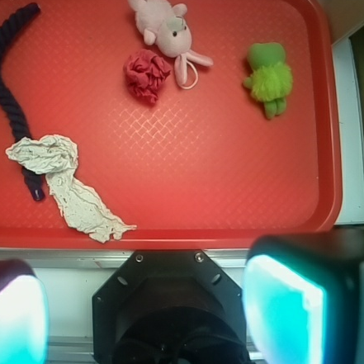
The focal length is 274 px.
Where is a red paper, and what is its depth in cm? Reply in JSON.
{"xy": [147, 77], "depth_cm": 25.6}
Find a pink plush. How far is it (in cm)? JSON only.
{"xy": [168, 28], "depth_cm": 26.6}
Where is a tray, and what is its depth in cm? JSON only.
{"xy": [226, 184], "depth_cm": 28.8}
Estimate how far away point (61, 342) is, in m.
0.276
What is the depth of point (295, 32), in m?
0.301
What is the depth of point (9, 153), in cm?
25.8
